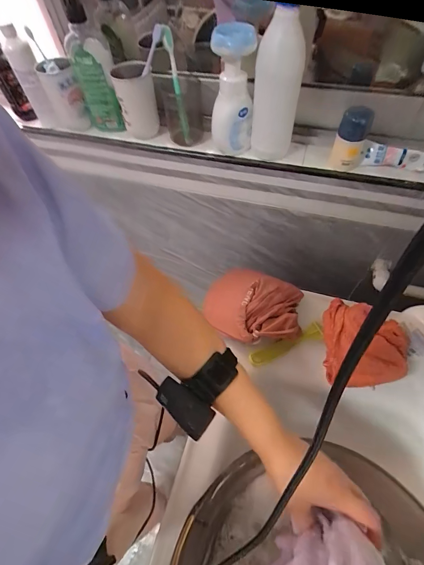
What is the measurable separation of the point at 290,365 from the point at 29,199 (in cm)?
48.1

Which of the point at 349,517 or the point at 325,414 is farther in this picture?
the point at 349,517

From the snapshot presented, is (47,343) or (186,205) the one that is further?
(186,205)

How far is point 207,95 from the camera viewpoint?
0.586 meters

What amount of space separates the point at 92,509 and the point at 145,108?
648 mm

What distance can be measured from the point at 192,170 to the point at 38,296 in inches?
19.87

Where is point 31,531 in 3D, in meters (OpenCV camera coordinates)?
(-0.140, 0.193, 0.234)

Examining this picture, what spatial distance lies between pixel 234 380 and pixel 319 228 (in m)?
0.495

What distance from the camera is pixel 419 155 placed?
1.718 ft

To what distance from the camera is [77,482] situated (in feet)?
0.900

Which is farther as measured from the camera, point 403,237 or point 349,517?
point 403,237

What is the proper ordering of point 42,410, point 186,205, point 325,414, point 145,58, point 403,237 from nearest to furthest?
point 325,414 < point 42,410 < point 145,58 < point 403,237 < point 186,205

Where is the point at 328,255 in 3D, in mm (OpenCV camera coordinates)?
(302, -71, 779)

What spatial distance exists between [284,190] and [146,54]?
0.365 meters

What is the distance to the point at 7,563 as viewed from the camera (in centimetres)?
21.7

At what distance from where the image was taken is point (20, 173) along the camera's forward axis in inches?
7.63

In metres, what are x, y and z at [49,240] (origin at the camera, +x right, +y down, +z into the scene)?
(-0.118, -0.031, 0.219)

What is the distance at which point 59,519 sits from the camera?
0.858 feet

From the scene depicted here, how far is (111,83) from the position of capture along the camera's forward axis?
0.564m

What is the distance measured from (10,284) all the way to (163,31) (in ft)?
1.773

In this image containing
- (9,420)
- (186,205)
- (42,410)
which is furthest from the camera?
(186,205)

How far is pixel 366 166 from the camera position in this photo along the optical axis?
1.883 feet

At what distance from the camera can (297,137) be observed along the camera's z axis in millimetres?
657
